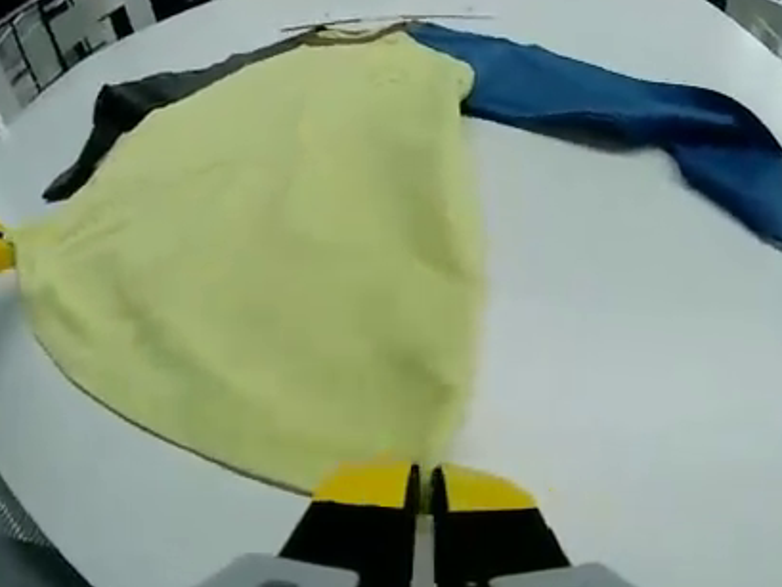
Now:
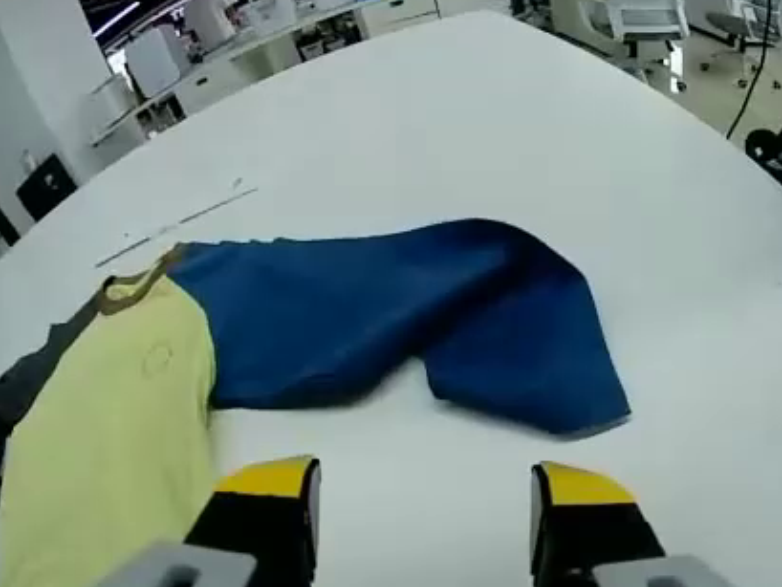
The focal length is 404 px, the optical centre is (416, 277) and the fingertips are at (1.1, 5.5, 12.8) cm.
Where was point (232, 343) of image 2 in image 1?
[490, 79]
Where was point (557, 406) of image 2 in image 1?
[763, 219]
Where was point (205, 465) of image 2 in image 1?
[457, 140]
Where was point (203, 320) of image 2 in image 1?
[457, 61]
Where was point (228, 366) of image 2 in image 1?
[484, 90]
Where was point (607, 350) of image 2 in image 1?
out of view
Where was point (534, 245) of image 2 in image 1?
[757, 125]
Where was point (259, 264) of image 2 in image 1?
[514, 52]
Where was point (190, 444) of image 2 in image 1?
[436, 126]
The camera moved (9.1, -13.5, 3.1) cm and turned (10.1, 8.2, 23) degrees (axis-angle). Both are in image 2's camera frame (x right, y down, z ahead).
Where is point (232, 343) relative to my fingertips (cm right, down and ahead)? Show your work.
Same point in image 1: (490, 79)
Lens distortion: too large to triangulate
Estimated depth: about 25.0 cm
Right of the camera: about -12.4 cm
Down from the camera: about 4.4 cm
Offset = (right, down, depth) - fingertips = (-12.4, 4.4, 25.0) - (1.1, 5.5, 12.8) = (-13.5, -1.1, 12.2) cm
Between the fingers? no
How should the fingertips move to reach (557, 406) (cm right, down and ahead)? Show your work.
Same point in image 1: (763, 219)
Lens distortion: too large to triangulate
Estimated depth: about 16.6 cm
Right of the camera: about 6.3 cm
Down from the camera: about 5.8 cm
Offset = (right, down, depth) - fingertips = (6.3, 5.8, 16.6) - (1.1, 5.5, 12.8) = (5.2, 0.3, 3.8) cm
Between the fingers? no
